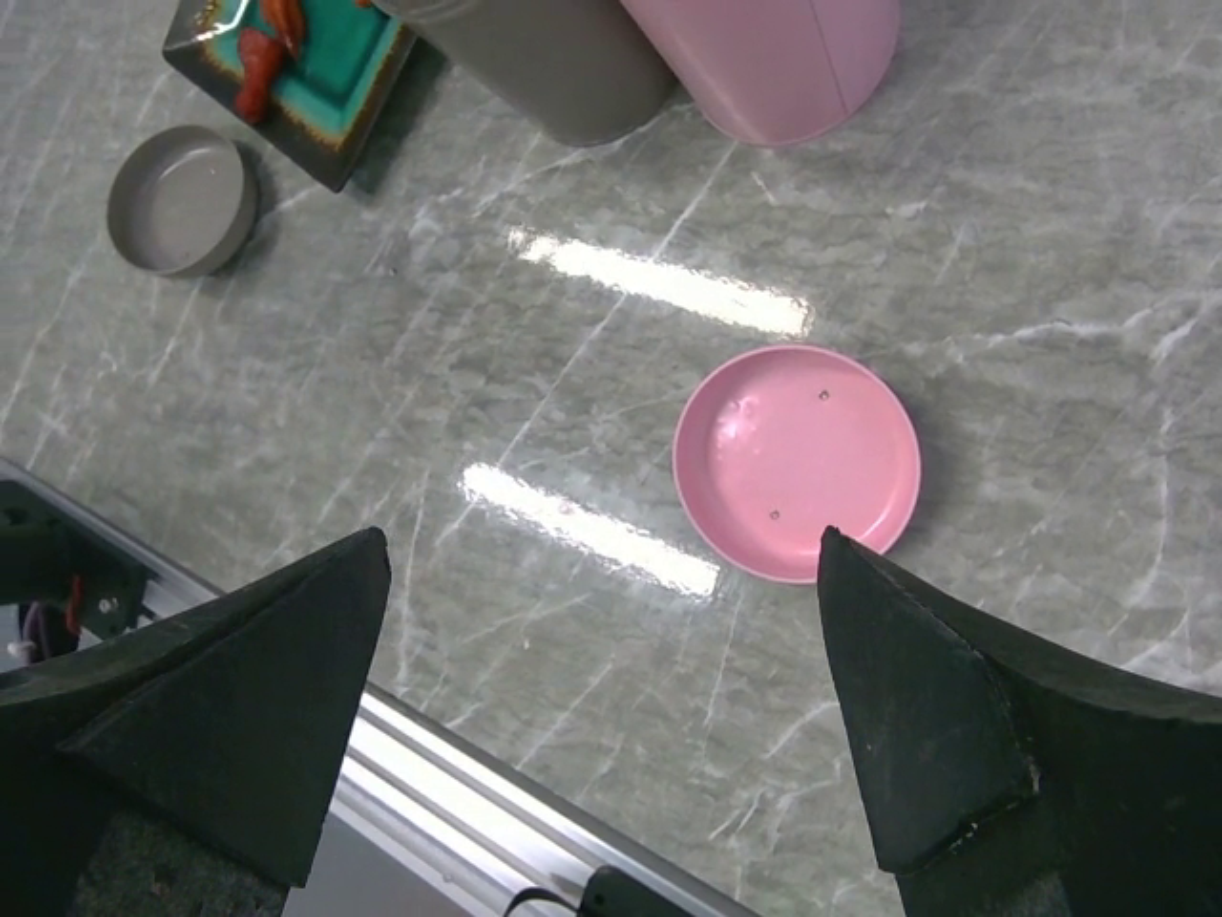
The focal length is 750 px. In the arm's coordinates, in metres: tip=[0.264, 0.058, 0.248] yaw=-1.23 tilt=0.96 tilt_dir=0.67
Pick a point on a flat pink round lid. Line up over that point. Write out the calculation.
Flat pink round lid: at (797, 465)
Spot straight below the gripper: (820, 499)
Offset right in the picture ≈ -0.011 m
Offset up in the picture ≈ 0.017 m
Picture right, in the arm's axes = (cos(yaw), sin(yaw)) = (cos(-1.23), sin(-1.23)) = (0.334, -0.942)
Picture up, in the arm's axes = (-sin(yaw), cos(yaw)) = (0.942, 0.334)
Move = offset right · picture right + offset up · picture up = -0.011 · (0.334, -0.942) + 0.017 · (0.942, 0.334) = (0.012, 0.016) m
Target = tip + move = (0.264, 0.058) + (0.012, 0.016) = (0.276, 0.074) m
Length of the move = √(0.012² + 0.016²) = 0.02000 m
Lined up already (within 0.02 m)? 0.02000 ≥ 0.02, so no
